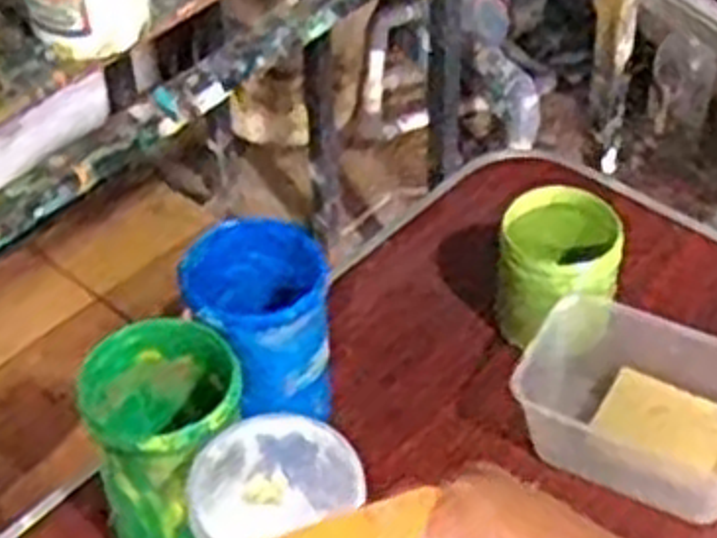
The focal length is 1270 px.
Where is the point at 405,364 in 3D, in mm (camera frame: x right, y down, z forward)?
(35, 71, 960)

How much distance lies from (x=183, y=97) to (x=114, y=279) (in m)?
0.760

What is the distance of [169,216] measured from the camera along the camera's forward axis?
1.897 meters

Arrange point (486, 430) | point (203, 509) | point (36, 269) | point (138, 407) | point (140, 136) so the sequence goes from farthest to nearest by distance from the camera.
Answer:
point (36, 269)
point (140, 136)
point (486, 430)
point (138, 407)
point (203, 509)

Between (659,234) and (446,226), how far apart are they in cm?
17.5

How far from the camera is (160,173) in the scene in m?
1.929

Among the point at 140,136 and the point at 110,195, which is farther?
the point at 110,195

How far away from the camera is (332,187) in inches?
68.00

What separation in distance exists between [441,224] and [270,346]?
281 mm

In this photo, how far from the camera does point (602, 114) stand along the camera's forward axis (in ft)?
4.319

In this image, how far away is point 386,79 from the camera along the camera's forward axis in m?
1.924

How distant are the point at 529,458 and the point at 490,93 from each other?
1048 millimetres

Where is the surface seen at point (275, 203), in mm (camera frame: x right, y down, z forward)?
(-126, -100, 1943)

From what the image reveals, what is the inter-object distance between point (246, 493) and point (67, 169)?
431 mm

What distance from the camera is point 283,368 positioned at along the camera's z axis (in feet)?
2.746

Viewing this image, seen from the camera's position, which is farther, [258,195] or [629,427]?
[258,195]

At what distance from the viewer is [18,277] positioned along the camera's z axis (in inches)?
70.77

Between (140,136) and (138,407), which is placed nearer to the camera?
(138,407)

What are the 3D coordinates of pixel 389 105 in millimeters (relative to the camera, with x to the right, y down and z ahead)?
(47, -247, 1908)

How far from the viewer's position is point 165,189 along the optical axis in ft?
6.278

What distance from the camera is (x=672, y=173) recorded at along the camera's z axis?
1.930 m

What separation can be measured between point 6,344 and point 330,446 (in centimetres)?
108.7

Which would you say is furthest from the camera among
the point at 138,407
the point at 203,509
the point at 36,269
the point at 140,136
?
the point at 36,269
